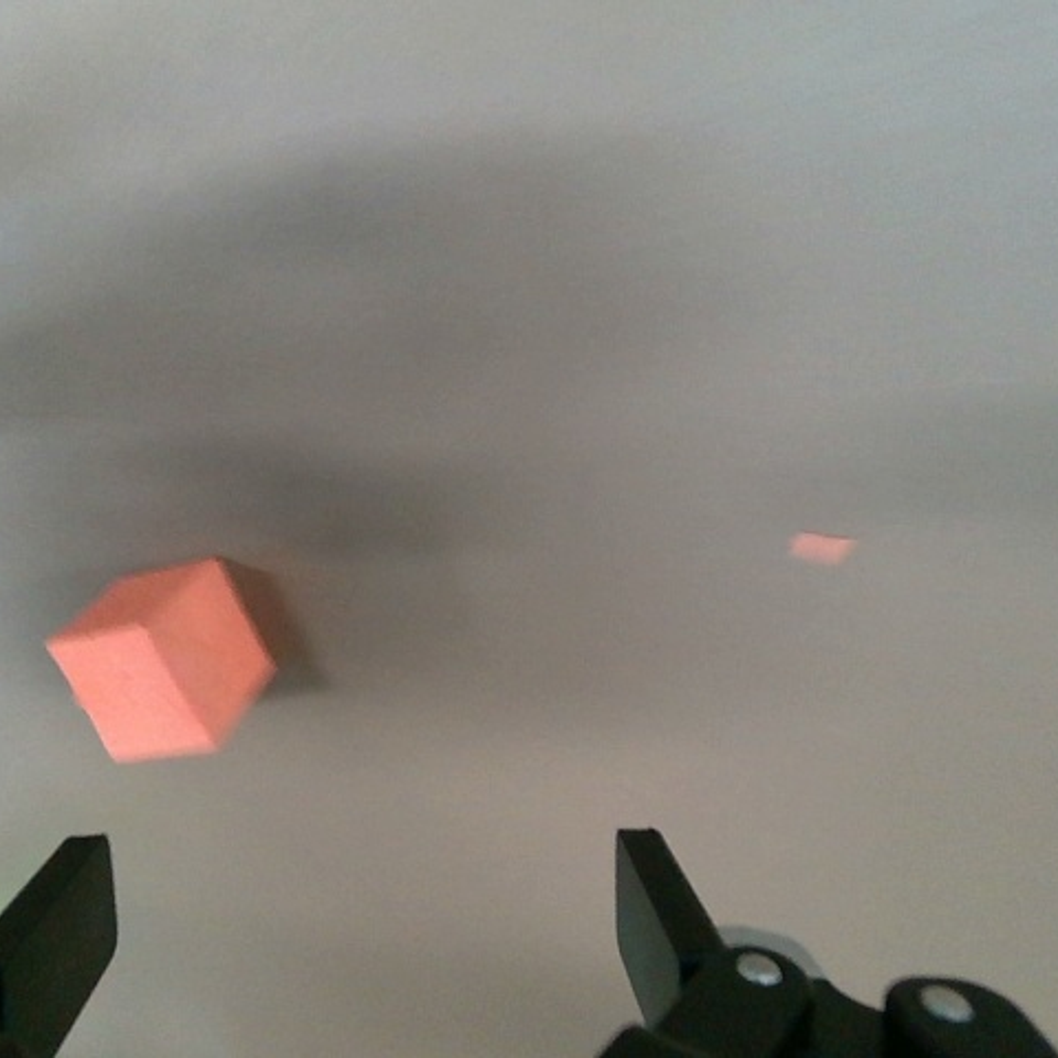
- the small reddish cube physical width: 78mm.
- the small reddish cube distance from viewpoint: 330mm.
